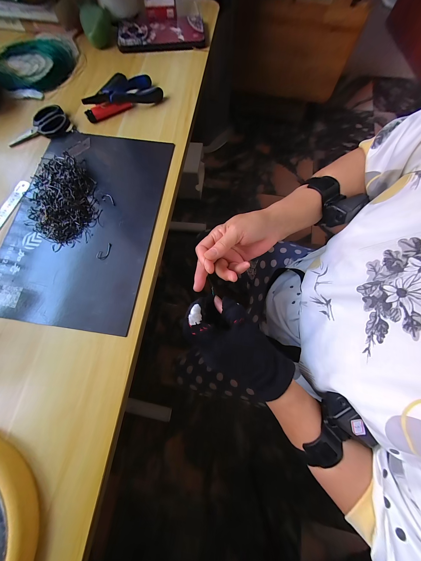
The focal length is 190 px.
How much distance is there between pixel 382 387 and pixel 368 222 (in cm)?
19.1

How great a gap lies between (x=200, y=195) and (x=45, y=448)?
1.213 m

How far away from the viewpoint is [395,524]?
188mm

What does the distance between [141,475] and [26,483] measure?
38.30 inches

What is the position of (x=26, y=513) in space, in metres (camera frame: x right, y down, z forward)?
(-0.175, 0.221, 0.179)

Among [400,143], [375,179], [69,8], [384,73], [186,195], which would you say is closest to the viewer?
[400,143]

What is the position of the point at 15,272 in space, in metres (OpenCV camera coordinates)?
(-0.259, -0.011, 0.251)

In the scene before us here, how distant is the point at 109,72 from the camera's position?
0.357 metres

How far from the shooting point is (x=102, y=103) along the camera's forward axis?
1.007 feet

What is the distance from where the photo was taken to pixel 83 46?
1.205 feet

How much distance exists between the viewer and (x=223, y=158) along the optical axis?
1.368 meters

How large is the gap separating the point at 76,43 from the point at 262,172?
111.6 centimetres

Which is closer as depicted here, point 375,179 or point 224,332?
point 224,332

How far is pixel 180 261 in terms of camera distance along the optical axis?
3.668 ft

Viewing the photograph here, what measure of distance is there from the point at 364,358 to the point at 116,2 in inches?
28.23

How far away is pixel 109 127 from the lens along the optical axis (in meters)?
0.312

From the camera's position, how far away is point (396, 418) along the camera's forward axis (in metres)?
0.172

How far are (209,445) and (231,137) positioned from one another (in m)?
1.907

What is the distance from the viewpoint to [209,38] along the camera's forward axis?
1.200 ft

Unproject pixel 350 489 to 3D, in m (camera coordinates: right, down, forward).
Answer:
(0.165, 0.247, 0.223)

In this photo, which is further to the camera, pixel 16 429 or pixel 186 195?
pixel 186 195

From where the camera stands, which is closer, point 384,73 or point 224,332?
point 224,332

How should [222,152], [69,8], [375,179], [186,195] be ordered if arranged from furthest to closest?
[222,152] > [186,195] > [69,8] > [375,179]
